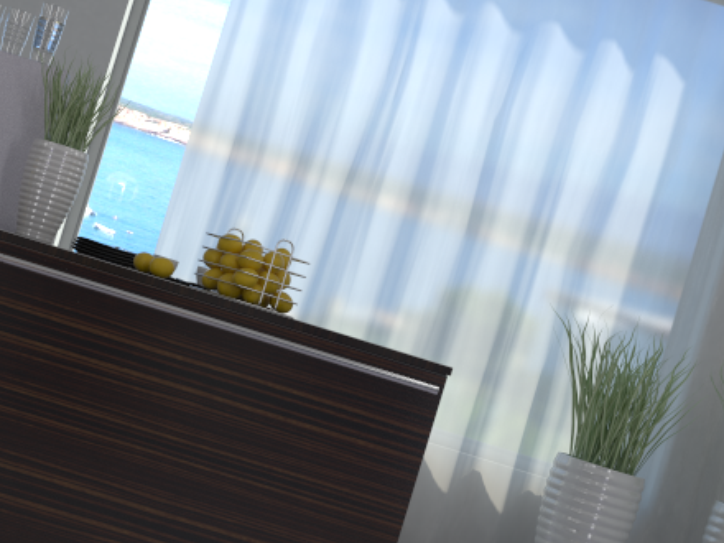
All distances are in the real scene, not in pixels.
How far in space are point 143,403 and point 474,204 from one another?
374 centimetres

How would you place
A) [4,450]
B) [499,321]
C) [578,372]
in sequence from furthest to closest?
1. [499,321]
2. [578,372]
3. [4,450]

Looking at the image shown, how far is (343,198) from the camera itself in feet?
22.1

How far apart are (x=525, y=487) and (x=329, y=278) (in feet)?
4.36

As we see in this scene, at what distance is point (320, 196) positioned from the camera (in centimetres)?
678

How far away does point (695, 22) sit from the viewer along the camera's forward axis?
6.98 metres

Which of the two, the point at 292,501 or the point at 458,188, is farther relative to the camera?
the point at 458,188

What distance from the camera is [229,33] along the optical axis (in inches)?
266

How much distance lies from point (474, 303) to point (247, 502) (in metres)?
3.68

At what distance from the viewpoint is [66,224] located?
6789 millimetres

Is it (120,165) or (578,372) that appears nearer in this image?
(578,372)

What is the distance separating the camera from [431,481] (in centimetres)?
680

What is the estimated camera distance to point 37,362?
10.6ft

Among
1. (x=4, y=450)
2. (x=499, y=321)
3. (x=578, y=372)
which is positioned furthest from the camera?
(x=499, y=321)

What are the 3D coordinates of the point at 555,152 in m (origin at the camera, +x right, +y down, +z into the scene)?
(0.89, -0.55, 6.89)

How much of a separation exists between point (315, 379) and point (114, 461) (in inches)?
19.3

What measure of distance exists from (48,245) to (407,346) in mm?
3684

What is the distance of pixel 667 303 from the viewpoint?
697 centimetres

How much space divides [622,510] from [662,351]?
69cm

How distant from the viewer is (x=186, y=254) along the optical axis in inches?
263

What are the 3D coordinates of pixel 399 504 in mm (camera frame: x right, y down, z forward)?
(82, 529, 3344)

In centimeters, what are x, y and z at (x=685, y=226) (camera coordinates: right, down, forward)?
(150, -21, 700)

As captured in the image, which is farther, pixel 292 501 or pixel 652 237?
pixel 652 237
